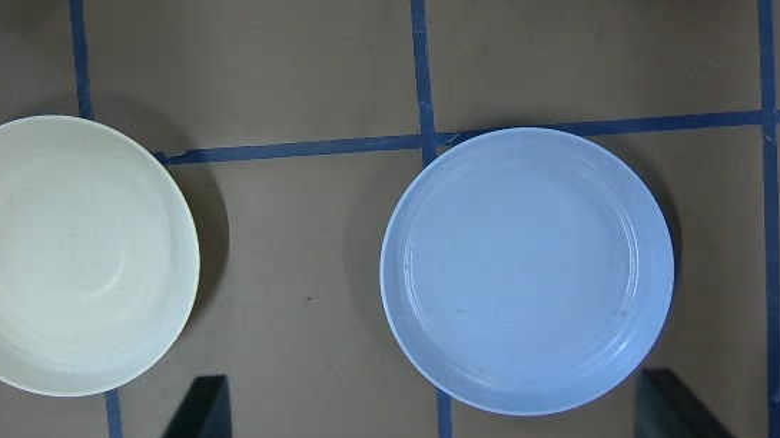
**How far must I translate sideways so my jaws align with the cream plate at <57, 255> in millimetres?**
247 to the left

**Give me the range from the camera to the cream plate at <57, 255>. (in millimetres)**
484

**how far left or right do the fingers have to go to be in line with the blue plate at <525, 269>
(in millimetres)**
91 to the right

**If we only count the gripper's forward direction, how far is the blue plate at <525, 269> from the fingertips in millimetres?**
309

